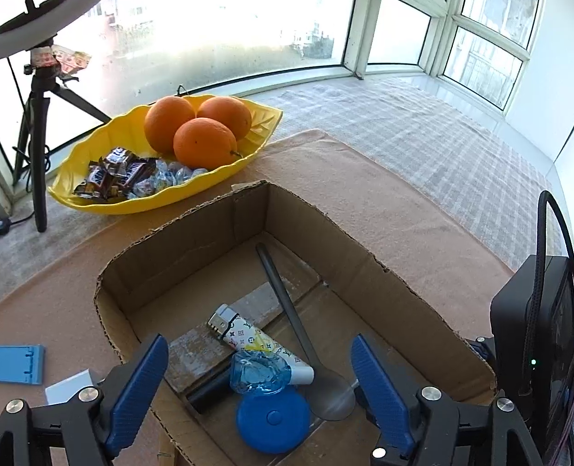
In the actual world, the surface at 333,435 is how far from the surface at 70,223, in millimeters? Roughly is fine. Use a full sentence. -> In the real scene, the surface at 333,435 and the surface at 70,223 are separated by 339 mm, point to point.
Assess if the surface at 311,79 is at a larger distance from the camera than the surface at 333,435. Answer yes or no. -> yes
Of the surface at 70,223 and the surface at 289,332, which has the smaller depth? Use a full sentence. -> In the depth comparison of the surface at 70,223 and the surface at 289,332, the closer one is the surface at 289,332.
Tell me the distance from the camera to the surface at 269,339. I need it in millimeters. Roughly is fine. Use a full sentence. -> The distance between the lens and the surface at 269,339 is 191 mm.
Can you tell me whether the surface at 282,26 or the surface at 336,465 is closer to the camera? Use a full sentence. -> Of the two, the surface at 282,26 and the surface at 336,465, the one nearest the camera is the surface at 336,465.
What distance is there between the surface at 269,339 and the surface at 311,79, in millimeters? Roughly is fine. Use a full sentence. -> The distance from the surface at 269,339 to the surface at 311,79 is 632 mm.
